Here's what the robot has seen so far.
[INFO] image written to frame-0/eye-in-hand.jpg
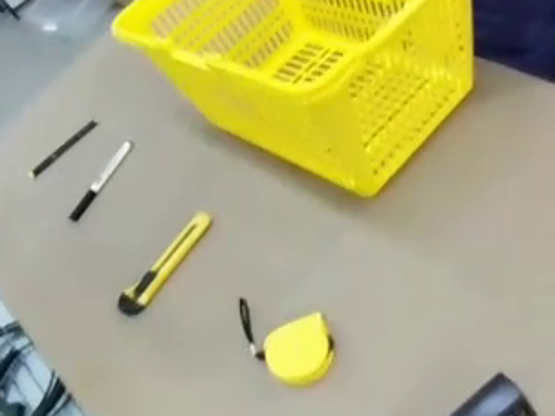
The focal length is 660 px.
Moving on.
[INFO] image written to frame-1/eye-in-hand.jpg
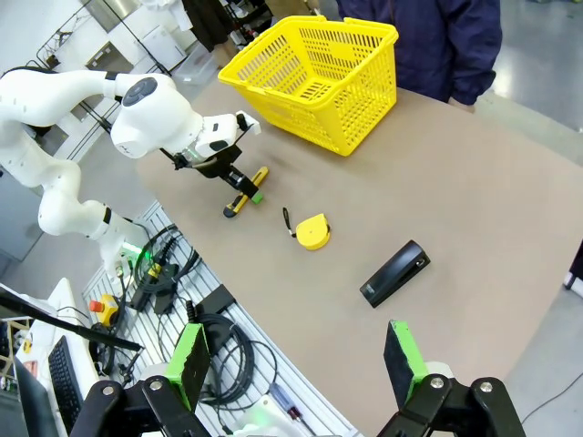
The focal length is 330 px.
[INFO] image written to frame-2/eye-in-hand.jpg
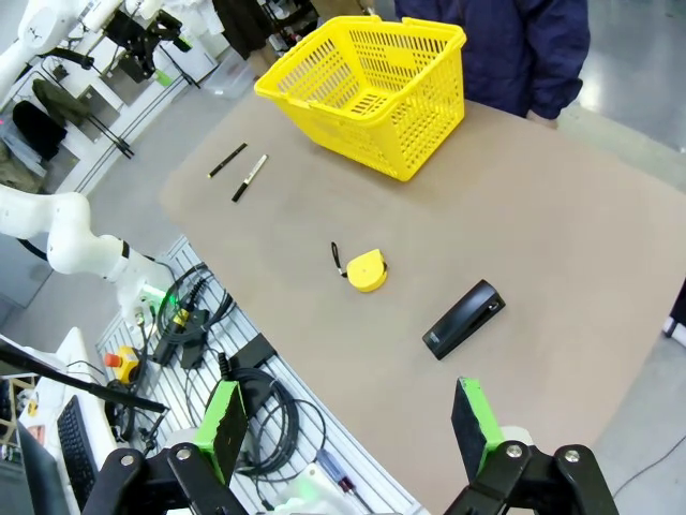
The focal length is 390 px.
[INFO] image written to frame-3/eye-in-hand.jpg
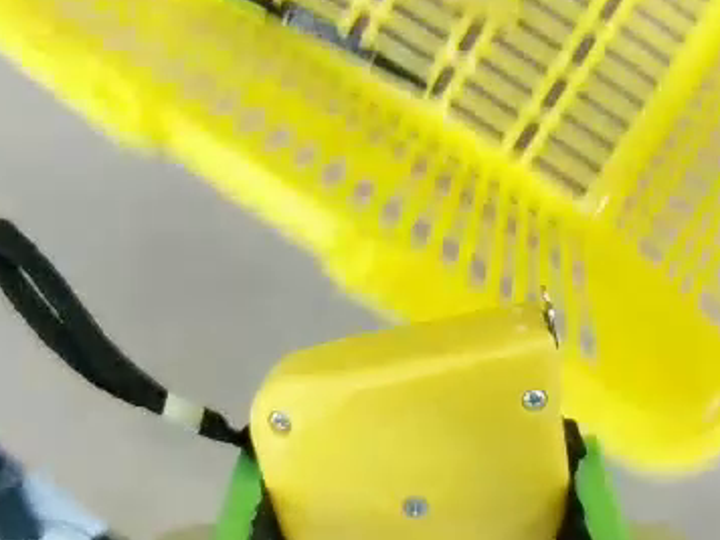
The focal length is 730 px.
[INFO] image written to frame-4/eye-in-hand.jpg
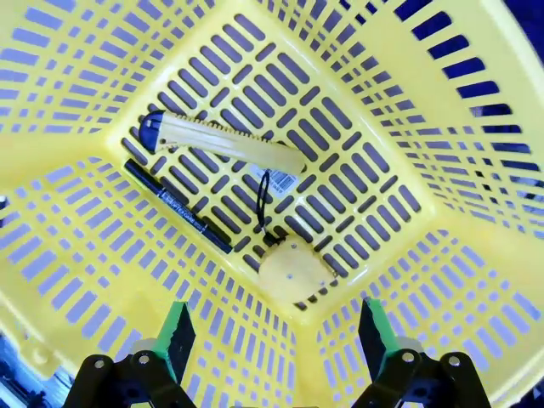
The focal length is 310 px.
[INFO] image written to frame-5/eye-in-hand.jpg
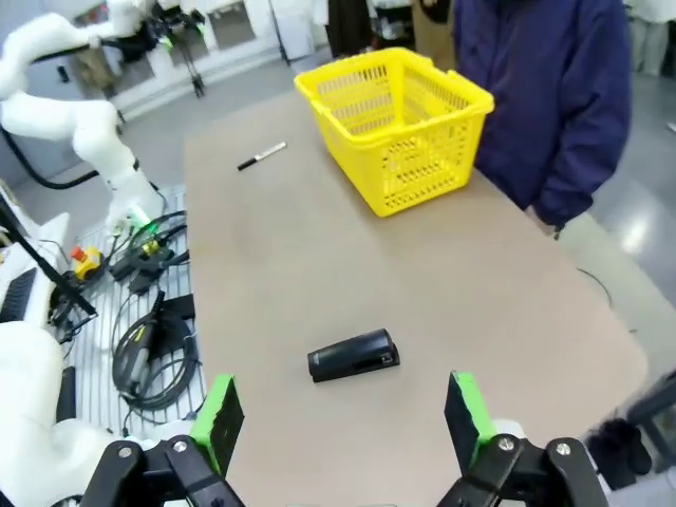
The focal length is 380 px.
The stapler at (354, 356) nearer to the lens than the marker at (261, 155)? Yes.
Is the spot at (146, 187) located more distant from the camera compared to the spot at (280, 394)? Yes.
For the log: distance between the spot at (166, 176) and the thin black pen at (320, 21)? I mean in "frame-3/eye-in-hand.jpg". 12.9 centimeters.
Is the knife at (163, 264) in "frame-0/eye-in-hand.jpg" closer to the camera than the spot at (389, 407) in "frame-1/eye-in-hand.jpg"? No.
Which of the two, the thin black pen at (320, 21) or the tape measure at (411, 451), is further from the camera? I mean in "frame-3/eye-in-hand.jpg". The thin black pen.
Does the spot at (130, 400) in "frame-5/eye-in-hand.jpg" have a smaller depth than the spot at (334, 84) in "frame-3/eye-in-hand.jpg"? No.
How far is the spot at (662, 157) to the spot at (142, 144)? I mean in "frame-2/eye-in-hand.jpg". 428.4 centimeters.
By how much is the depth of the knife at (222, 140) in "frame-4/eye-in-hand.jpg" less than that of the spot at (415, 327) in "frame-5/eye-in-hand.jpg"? 27.8 centimeters.
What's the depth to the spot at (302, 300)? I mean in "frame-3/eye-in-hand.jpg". 42.7 centimeters.
